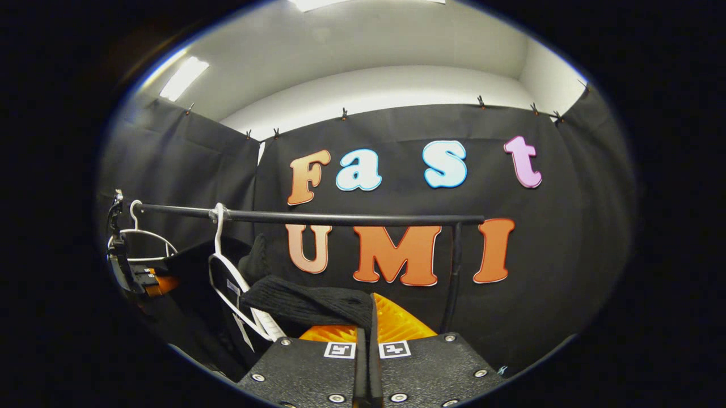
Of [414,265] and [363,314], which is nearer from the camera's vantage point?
[363,314]

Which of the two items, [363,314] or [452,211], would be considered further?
[452,211]

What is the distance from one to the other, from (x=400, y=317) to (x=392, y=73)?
162.9 centimetres

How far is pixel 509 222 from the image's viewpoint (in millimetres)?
591

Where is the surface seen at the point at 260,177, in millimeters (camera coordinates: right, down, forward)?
(-777, -264, 1176)

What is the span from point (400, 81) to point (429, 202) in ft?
3.44

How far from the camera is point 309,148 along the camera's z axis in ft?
3.44

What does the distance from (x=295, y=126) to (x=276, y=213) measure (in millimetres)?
1233

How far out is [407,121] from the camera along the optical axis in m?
0.84

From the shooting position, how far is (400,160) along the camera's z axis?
0.81 meters

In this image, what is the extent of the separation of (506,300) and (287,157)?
154.4cm

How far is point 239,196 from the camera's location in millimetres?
1026

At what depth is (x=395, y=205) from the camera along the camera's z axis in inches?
30.60

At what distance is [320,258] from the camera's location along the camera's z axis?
0.86 meters

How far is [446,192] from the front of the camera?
0.71 meters

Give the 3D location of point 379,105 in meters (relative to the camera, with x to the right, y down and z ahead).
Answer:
(0.086, -0.720, 0.958)

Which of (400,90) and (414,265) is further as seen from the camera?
(400,90)

